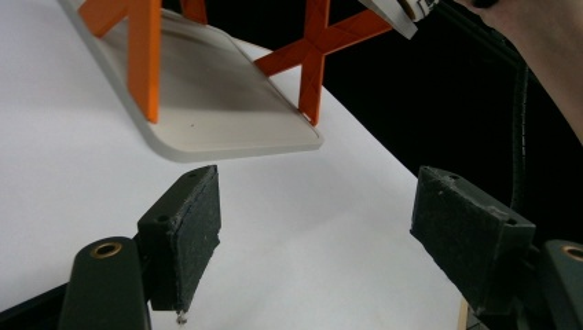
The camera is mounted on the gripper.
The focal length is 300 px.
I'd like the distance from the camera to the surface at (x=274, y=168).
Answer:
roughly 11.6 inches
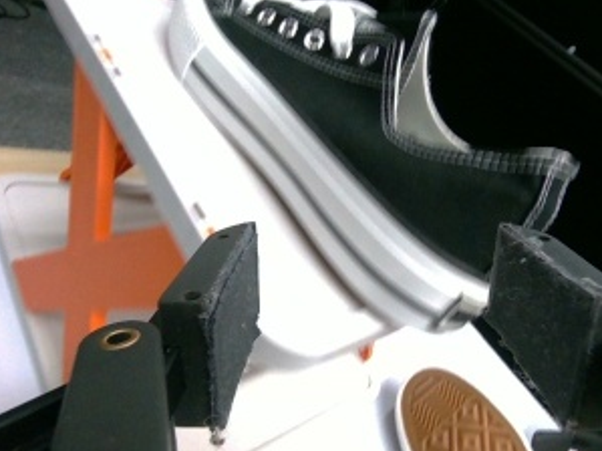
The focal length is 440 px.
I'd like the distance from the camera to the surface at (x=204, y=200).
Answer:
roughly 6.3 inches
